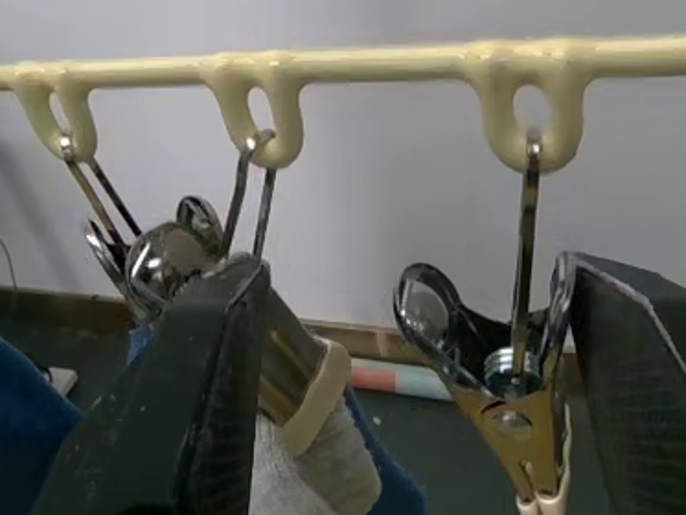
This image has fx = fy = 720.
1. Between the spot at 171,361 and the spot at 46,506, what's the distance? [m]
0.017 m
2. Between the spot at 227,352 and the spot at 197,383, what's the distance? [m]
0.007 m
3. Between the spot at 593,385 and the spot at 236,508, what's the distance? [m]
0.048 m
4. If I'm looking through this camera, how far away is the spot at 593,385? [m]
0.096 m
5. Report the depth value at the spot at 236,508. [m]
0.081 m
